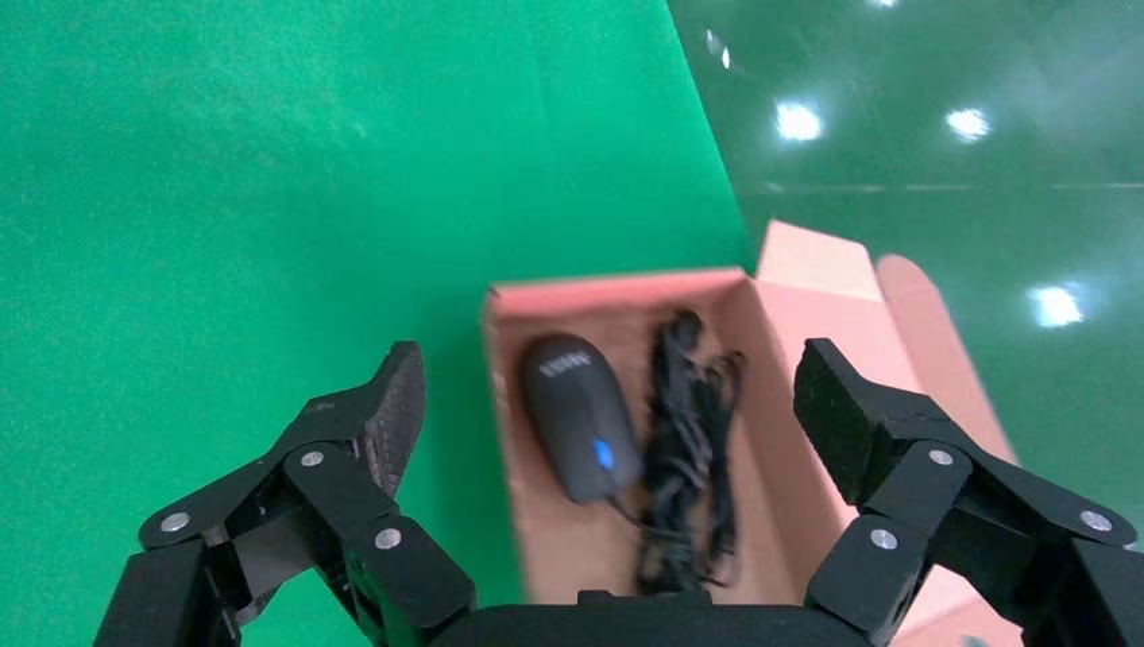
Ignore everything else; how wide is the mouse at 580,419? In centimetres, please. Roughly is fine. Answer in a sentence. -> The estimated width of the mouse at 580,419 is 5 centimetres.
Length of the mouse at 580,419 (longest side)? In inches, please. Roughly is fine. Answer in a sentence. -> The object referred to as the mouse at 580,419 is roughly 4 inches long.
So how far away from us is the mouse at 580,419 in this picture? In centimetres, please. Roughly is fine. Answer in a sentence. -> The z-distance from the camera to the mouse at 580,419 is 32 centimetres.
